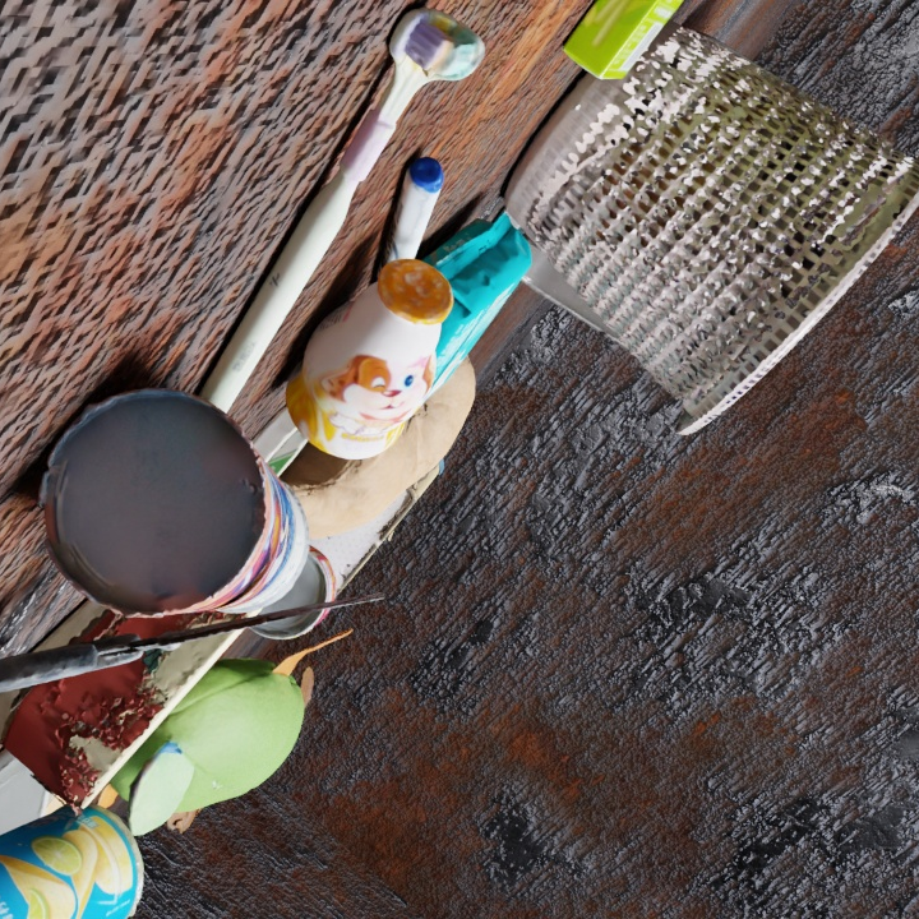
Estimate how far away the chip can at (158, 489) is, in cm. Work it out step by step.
Edge pixels: (41, 504), (300, 504)
Real size parallel to the image plane ≈ 9.9 cm
Apparent size = 300 - 41 = 259 px
Focal length ≈ 1170 px
Distance = focal length · real size / apparent size = 1170 · 9.9 / 259 = 44.7 cm
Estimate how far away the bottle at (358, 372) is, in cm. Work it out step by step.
Edge pixels: (440, 272), (309, 445)
Real size parallel to the image plane ≈ 10.2 cm
Apparent size = √((440 - 309)² + (445 - 272)²) = 217 px
Distance = focal length · real size / apparent size = 1170 · 10.2 / 217 = 55.0 cm
